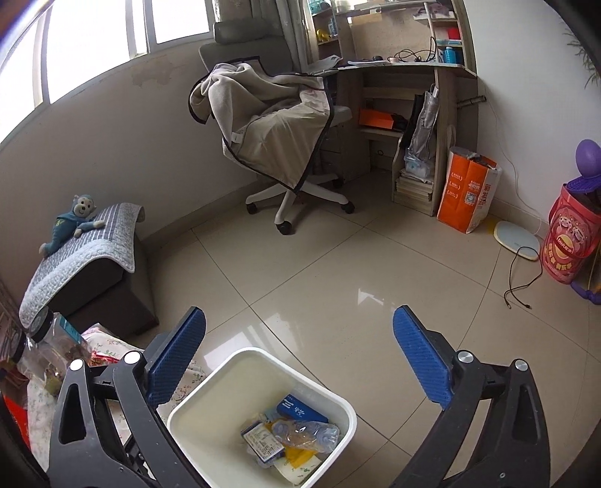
Say which is more distant from the camera: the spot at pixel (251, 173) or the spot at pixel (234, 433).
The spot at pixel (251, 173) is the farther one.
Who is nearer to the camera, the spot at pixel (266, 126) or the spot at pixel (371, 235)?
The closer one is the spot at pixel (266, 126).
Range to the spot at pixel (481, 179)? Round it.
That's 27 inches.
How far does the camera sit from the spot at pixel (268, 440)? Round it.
Close to 13 inches.
From this vantage point, how far off is the spot at pixel (141, 297)? Round it.
Depth: 26 inches.
Tell me how far it is between the spot at pixel (481, 179) and the spot at pixel (266, 126). Round it.
Somewhere around 33 inches.
What is the true 3D distance from the spot at pixel (268, 440) to the spot at pixel (141, 297)? Round it.
Approximately 24 inches.
